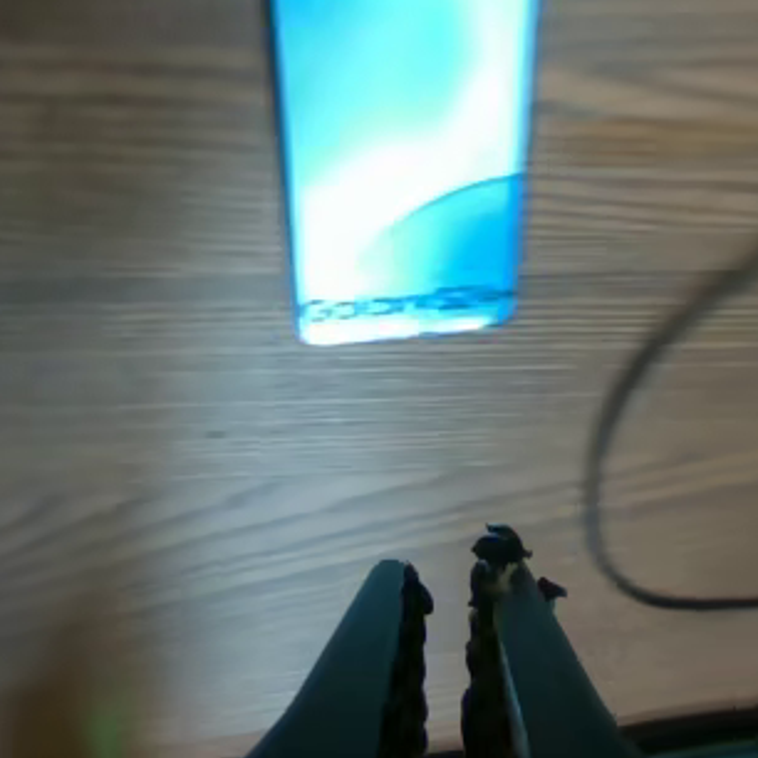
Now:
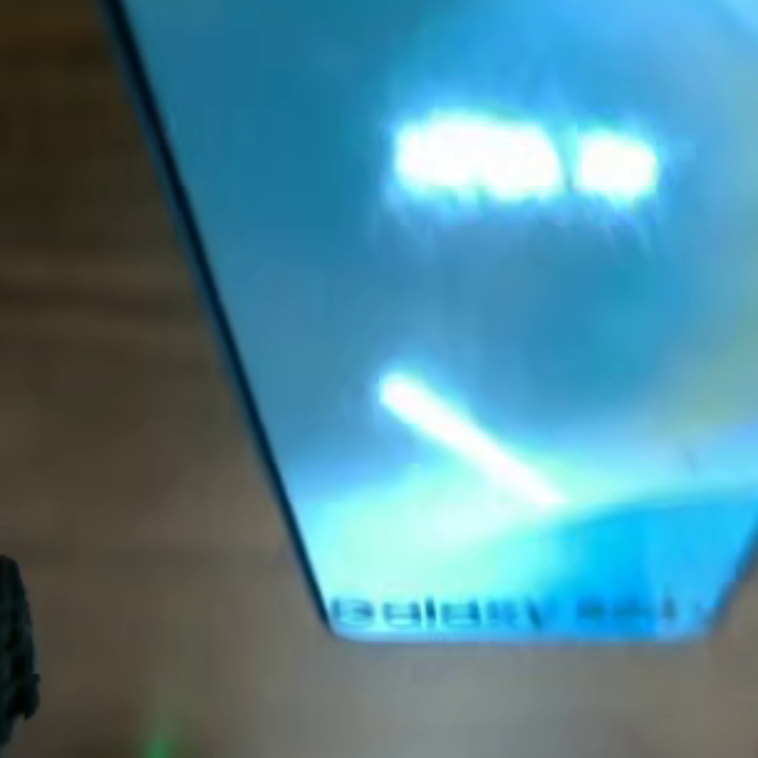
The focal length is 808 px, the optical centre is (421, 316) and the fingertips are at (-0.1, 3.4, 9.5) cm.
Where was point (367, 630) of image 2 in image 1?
[321, 329]
